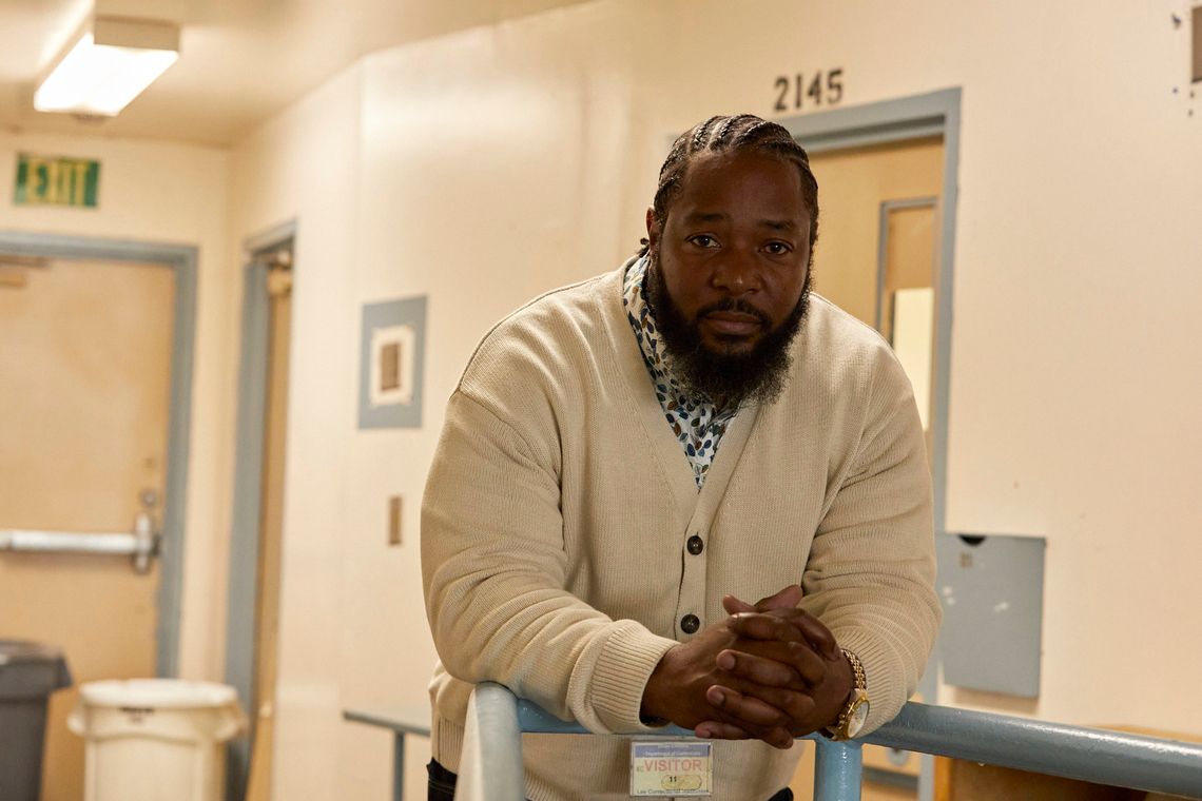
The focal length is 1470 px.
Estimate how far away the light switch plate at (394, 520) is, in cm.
438.3
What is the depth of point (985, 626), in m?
2.73
